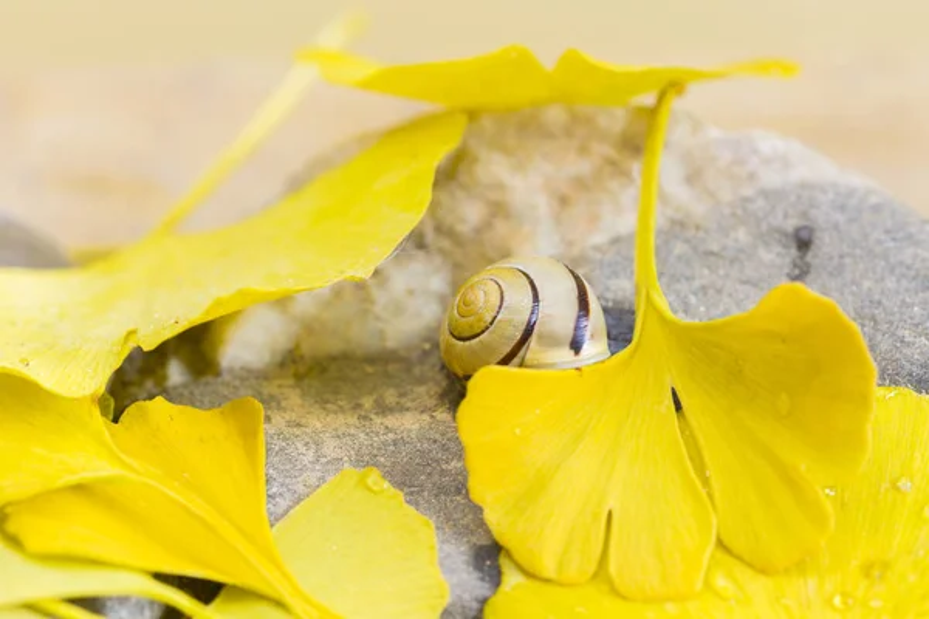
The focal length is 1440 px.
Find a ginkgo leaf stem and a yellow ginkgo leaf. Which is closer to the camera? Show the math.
Ginkgo leaf stem: at (651, 206), depth ~ 19.4 cm
Yellow ginkgo leaf: at (635, 451), depth ~ 16.7 cm
Comparison: 16.7 < 19.4
Closer to the camera: yellow ginkgo leaf
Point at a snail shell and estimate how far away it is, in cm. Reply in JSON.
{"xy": [524, 319], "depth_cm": 18.5}
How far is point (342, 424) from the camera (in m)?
0.195
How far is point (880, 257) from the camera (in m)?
0.206
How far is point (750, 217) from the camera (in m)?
0.215
